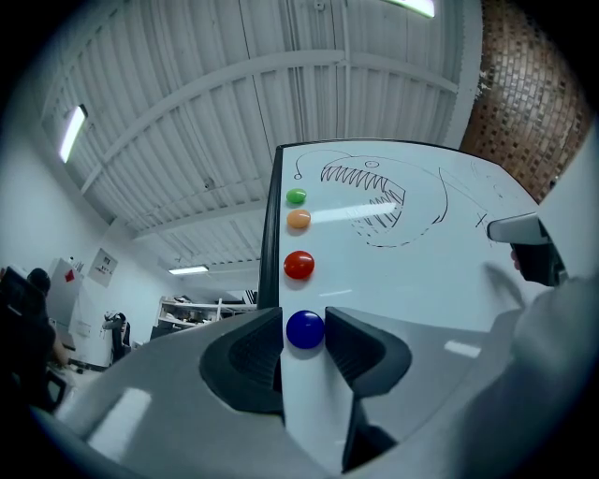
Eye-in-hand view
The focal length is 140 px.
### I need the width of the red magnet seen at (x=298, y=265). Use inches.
1.1 inches

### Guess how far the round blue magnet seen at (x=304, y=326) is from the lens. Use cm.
9.9 centimeters

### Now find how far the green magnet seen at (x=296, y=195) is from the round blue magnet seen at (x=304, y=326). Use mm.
165 millimeters

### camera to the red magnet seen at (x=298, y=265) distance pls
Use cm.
12.8 centimeters

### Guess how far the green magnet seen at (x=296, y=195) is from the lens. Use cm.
19.8 centimeters

